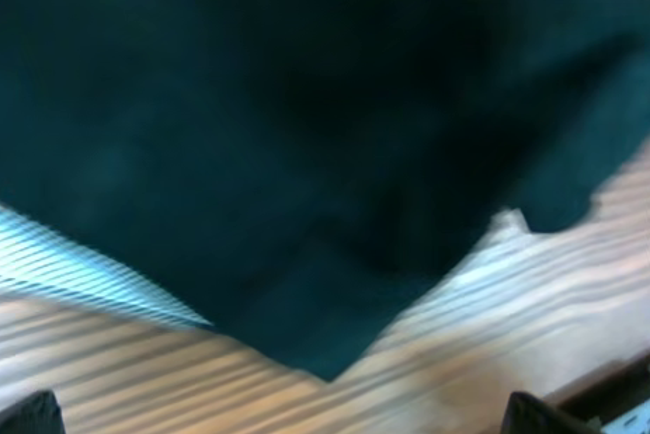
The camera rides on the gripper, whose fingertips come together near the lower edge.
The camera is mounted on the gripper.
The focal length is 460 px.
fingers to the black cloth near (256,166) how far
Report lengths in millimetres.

74 mm

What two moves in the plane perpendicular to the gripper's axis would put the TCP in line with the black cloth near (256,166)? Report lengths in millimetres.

8 mm to the left / 35 mm up

